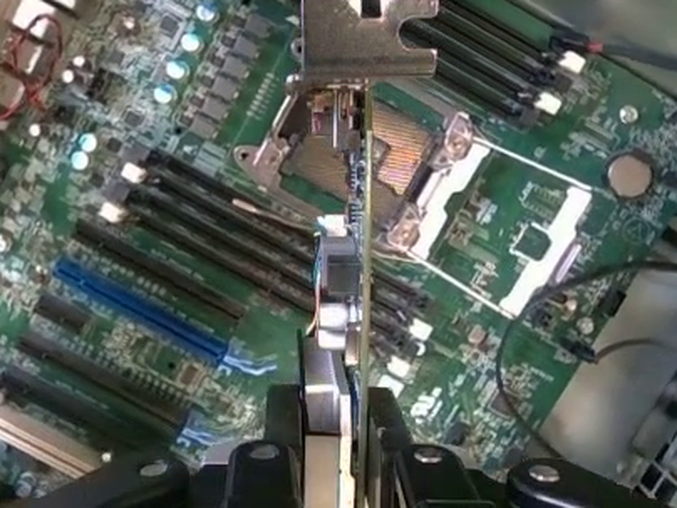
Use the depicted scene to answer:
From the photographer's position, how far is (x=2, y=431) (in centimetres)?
30.3

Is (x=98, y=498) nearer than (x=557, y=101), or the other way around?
(x=98, y=498)

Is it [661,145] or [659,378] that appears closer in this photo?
[661,145]

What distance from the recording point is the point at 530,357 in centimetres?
32.6

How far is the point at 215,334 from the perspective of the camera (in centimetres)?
31.5

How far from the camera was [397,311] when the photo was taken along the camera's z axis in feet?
1.030

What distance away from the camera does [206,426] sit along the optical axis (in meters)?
0.323

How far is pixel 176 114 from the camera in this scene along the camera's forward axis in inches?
11.70

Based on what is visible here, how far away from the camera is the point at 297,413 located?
13.4 centimetres

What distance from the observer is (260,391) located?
12.66 inches

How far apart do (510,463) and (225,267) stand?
16.9cm

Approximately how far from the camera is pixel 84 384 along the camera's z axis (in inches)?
12.41

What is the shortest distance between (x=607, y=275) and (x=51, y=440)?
10.88 inches

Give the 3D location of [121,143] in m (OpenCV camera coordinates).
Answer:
(-0.101, -0.051, 0.298)

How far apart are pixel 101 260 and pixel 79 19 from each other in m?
0.112

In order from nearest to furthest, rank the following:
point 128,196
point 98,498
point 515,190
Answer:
point 98,498, point 128,196, point 515,190

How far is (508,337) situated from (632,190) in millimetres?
88

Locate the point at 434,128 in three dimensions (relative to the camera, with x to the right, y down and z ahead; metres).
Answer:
(0.043, -0.058, 0.304)

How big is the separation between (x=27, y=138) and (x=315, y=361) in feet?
0.709

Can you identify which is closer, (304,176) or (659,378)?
(304,176)

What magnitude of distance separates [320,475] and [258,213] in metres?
0.160

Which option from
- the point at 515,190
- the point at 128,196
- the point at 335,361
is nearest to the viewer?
the point at 335,361

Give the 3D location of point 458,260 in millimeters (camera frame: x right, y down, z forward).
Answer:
(56, 3, 316)
